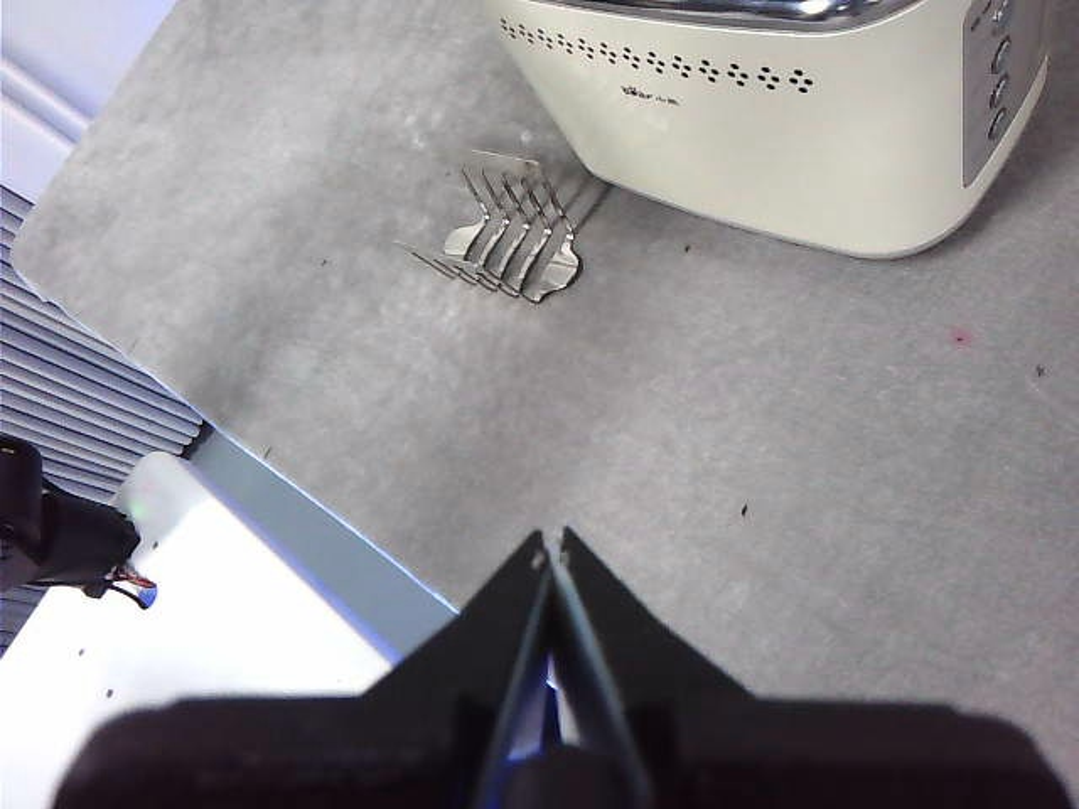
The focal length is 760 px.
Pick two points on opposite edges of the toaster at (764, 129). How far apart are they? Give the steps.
Physical span ≈ 24.0 cm
Edges: (558, 129), (1024, 129)
Apparent span = 1024 - 558 = 466 px
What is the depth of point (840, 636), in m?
0.351
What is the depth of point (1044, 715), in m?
0.308
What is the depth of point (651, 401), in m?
0.436
